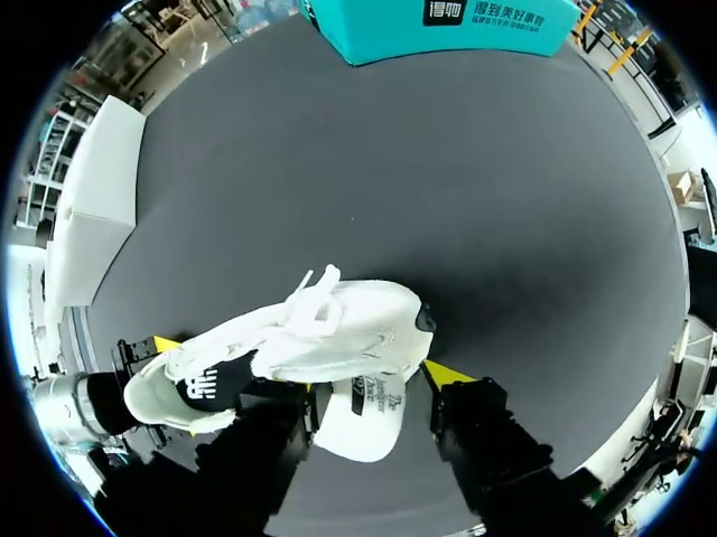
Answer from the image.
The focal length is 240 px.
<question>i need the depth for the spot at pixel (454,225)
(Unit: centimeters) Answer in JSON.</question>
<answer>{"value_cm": 19.6}</answer>
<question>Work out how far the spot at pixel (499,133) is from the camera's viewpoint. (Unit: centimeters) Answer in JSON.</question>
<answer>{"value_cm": 19.4}</answer>
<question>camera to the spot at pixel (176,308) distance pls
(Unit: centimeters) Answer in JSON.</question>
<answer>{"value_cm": 21.2}</answer>
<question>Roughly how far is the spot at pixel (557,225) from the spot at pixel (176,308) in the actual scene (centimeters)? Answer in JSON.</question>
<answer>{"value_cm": 44.8}</answer>
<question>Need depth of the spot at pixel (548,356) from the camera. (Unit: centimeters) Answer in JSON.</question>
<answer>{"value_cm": 18.7}</answer>
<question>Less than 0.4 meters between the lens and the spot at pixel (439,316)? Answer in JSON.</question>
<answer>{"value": true}</answer>
